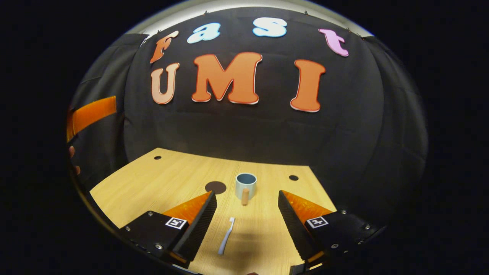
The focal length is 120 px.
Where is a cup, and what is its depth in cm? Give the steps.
Location: (245, 184)
Opposite edges: (235, 188), (255, 189)
Apparent size = √((255 - 235)² + (189 - 188)²) = 20 px
True size ≈ 7.0 cm
Depth = focal length · true size / apparent size = 120 · 7.0 / 20 = 42.0 cm
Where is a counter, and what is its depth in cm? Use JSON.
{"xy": [153, 183], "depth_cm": 42.0}
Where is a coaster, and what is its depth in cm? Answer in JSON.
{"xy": [215, 187], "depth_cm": 48.2}
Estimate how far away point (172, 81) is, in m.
0.56
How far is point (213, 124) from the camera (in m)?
0.65
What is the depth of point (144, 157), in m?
0.64
